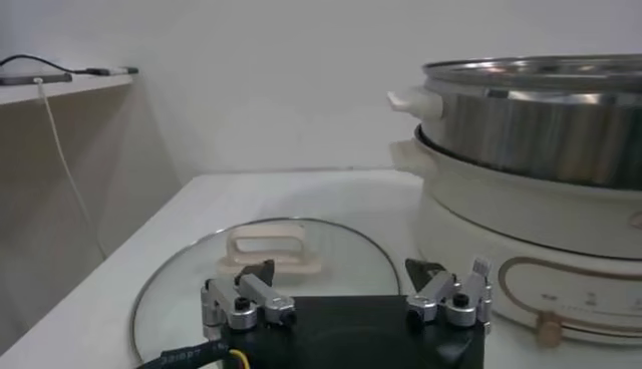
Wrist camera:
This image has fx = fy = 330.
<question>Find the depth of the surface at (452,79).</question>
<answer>27.9 cm</answer>
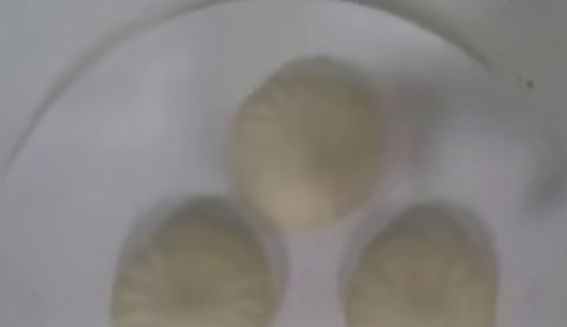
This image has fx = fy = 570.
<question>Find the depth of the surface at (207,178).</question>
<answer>30.4 cm</answer>
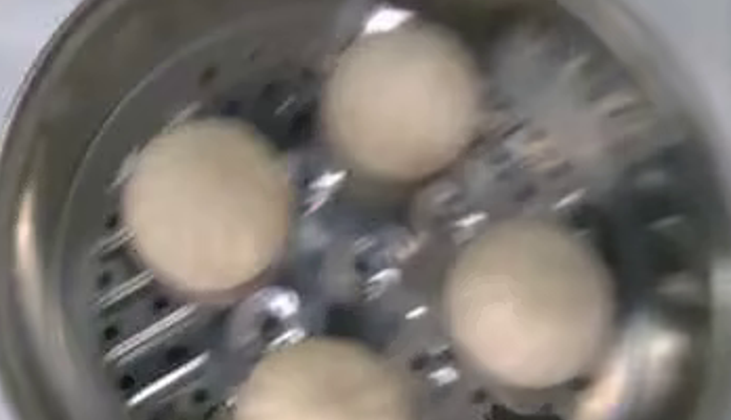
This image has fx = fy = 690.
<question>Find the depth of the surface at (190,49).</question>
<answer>33.2 cm</answer>
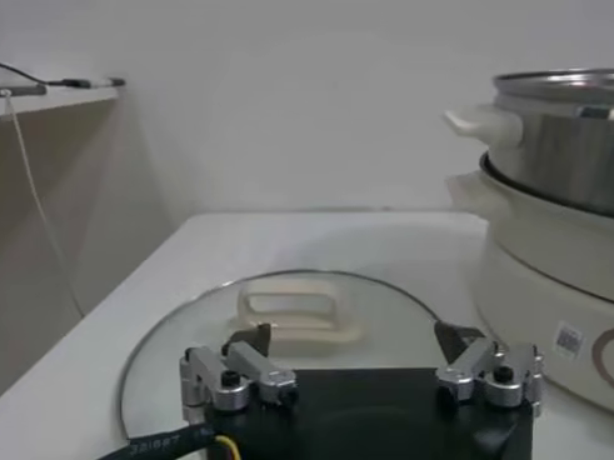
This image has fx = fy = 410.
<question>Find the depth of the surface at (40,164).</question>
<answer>72.0 cm</answer>
